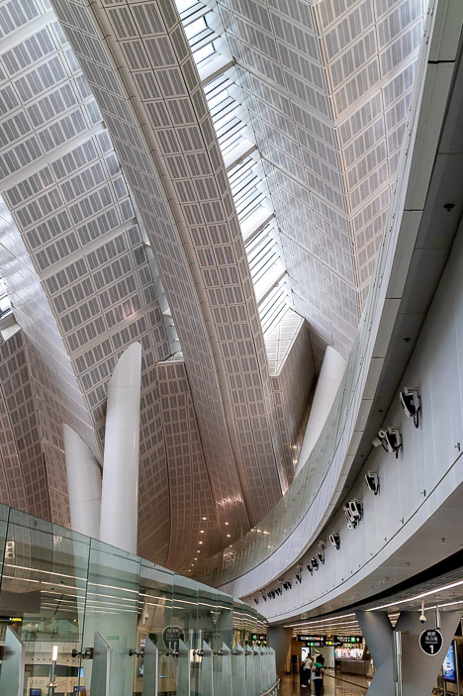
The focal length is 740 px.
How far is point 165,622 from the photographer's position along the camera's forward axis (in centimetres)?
656

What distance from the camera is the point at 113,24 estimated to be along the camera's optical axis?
61.8 ft

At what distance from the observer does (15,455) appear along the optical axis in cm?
3267

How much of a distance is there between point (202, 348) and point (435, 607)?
13.2 m

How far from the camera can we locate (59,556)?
4458 millimetres

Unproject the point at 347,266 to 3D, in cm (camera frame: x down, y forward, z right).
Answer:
(-286, 2600, 411)

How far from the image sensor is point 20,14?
20.4 meters

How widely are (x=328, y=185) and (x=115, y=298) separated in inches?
361

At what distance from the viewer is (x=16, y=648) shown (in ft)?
12.4

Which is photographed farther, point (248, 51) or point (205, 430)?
point (205, 430)

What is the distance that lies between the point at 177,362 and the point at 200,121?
1368cm

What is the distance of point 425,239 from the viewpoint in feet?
16.0

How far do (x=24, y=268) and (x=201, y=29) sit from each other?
31.8ft

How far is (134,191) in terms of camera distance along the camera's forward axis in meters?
23.9

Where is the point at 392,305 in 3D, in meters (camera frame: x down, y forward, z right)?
(-0.33, 5.75, 1.26)

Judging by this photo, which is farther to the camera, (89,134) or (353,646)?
(353,646)

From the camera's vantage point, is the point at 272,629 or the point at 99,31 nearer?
the point at 99,31

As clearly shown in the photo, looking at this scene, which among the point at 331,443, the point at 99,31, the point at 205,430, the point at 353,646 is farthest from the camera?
the point at 353,646

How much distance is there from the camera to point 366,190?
23142 millimetres

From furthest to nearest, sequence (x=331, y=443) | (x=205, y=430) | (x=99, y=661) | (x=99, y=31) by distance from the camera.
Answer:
(x=205, y=430) → (x=99, y=31) → (x=331, y=443) → (x=99, y=661)

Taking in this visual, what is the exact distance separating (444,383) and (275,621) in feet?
98.1

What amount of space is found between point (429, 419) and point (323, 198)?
19.2 metres

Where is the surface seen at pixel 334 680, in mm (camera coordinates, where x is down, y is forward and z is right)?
(21248, 46666, 6608)
